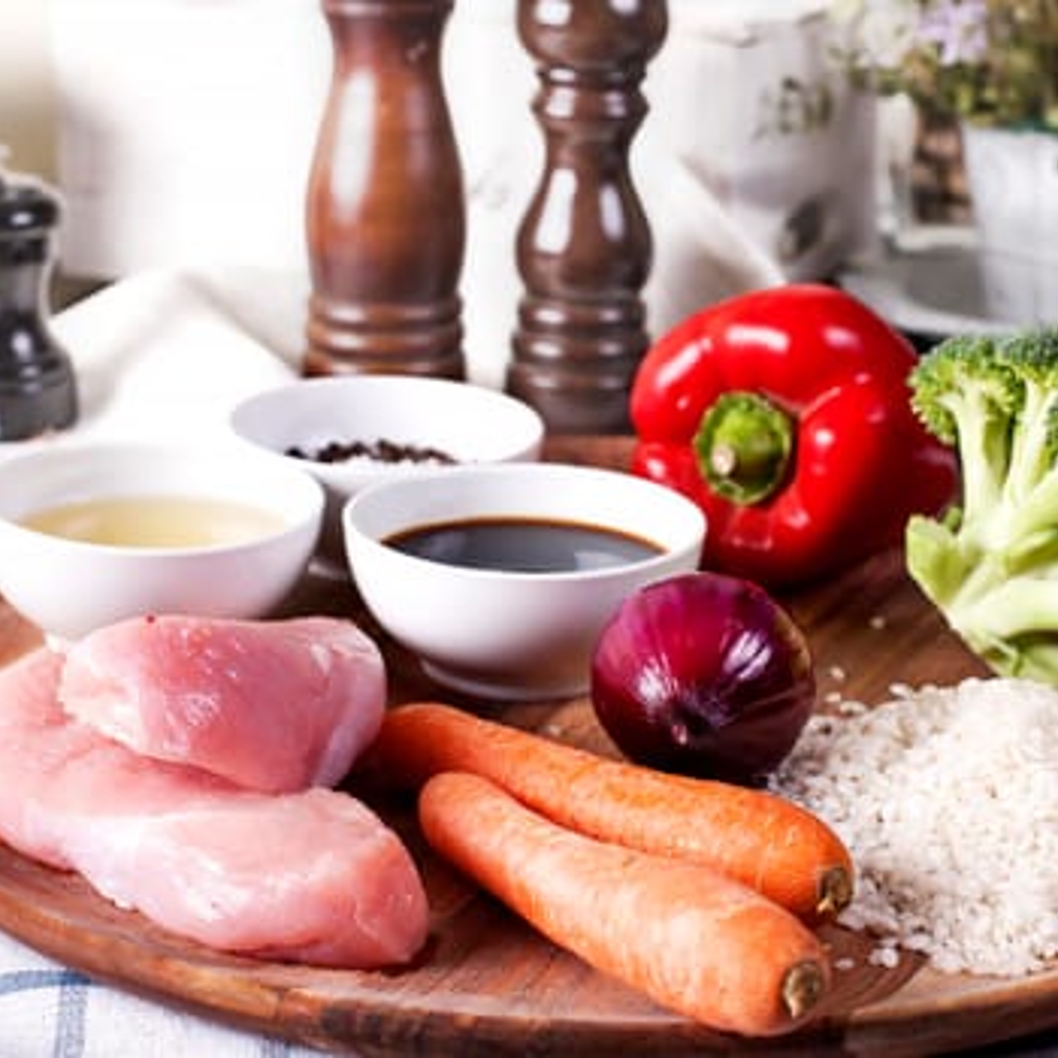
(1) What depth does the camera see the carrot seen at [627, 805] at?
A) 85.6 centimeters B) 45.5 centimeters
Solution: A
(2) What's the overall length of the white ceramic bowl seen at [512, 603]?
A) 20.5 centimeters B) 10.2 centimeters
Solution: B
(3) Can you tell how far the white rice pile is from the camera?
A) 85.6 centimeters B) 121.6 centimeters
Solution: A
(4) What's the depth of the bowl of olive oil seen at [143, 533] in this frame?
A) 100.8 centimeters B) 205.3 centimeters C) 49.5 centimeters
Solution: A
